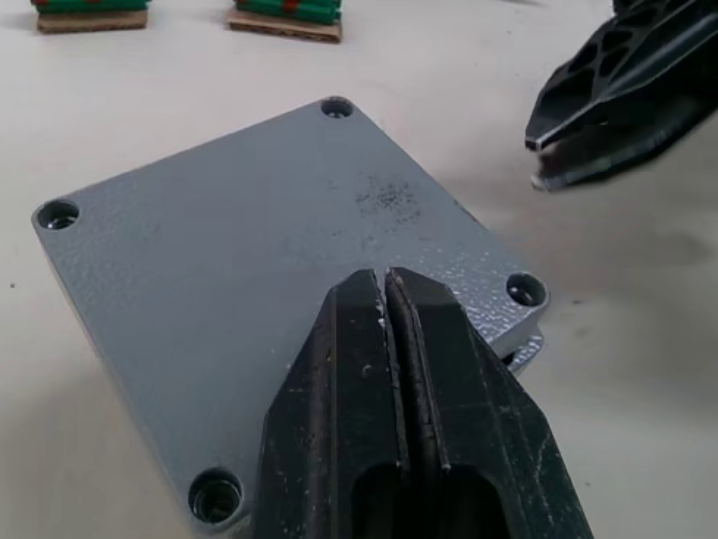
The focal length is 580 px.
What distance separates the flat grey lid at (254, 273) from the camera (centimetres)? Approx. 10.7 centimetres.
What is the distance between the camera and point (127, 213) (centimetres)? Approx. 11.1 centimetres.
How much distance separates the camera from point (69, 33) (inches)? Approx. 8.9 inches.
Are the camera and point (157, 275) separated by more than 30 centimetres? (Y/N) N.
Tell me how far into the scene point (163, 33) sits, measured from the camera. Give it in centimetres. Approx. 23.5 centimetres.
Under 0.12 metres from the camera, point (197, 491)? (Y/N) Y.
